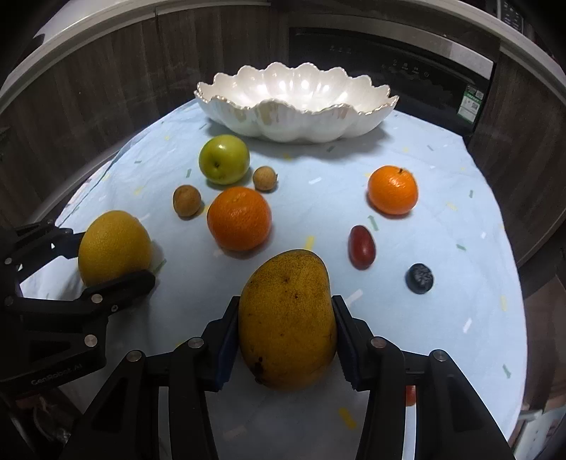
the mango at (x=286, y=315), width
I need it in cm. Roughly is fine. 4 cm.
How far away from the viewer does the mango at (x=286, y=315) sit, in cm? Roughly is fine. 9 cm.
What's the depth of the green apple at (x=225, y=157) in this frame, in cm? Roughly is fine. 17 cm.
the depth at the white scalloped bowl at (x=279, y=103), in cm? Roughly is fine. 16 cm.
